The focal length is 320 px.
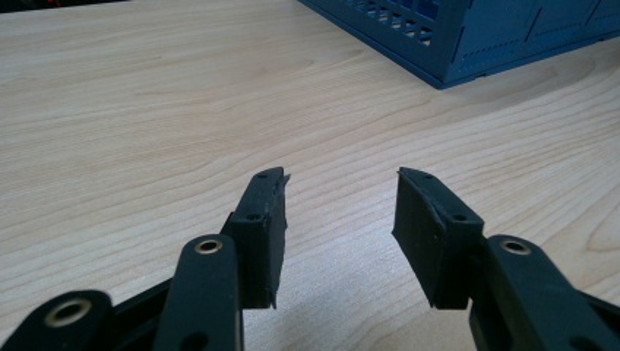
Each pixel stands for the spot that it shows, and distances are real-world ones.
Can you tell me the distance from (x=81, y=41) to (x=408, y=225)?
0.340 m

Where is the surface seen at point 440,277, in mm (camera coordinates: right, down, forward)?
(31, 24, 75)

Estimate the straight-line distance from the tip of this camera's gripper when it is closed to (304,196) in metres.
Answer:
0.050

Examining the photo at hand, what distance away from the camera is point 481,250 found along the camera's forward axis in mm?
71

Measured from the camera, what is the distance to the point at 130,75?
247 mm

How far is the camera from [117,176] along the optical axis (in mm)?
169

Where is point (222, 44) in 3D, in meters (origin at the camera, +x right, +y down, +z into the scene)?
(-0.080, -0.120, 0.289)

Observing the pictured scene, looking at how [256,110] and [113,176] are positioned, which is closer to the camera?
[113,176]

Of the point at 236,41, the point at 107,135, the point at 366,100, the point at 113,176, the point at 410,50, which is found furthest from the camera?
the point at 236,41

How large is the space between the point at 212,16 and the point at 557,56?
33.8 centimetres

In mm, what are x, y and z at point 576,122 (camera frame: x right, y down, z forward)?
(179, -36, 212)

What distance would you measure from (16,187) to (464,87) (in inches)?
11.44

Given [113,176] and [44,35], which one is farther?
[44,35]

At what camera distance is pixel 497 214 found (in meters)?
0.155

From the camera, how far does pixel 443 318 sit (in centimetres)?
12.0

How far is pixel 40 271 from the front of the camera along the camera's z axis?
5.11 inches

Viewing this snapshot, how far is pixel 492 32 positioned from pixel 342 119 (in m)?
0.125

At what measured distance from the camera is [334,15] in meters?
0.329

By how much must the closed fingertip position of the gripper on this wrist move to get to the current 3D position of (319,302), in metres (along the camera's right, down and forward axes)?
(-0.006, 0.042, 0.010)

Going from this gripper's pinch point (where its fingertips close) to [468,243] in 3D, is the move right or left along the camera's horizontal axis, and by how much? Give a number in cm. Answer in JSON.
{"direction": "right", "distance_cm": 2.6}

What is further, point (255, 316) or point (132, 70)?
point (132, 70)

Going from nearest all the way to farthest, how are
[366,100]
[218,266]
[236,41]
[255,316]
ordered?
[218,266], [255,316], [366,100], [236,41]

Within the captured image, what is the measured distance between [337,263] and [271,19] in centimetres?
28.9

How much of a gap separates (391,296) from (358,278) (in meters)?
0.014

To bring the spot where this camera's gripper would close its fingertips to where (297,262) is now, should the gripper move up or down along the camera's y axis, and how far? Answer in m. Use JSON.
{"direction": "down", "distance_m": 0.029}

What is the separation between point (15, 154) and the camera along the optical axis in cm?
18.0

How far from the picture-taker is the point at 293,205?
0.157m
